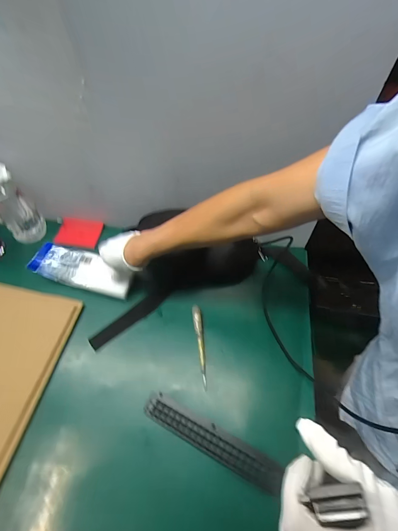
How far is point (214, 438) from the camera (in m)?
0.443
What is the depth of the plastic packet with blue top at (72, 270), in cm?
60.4
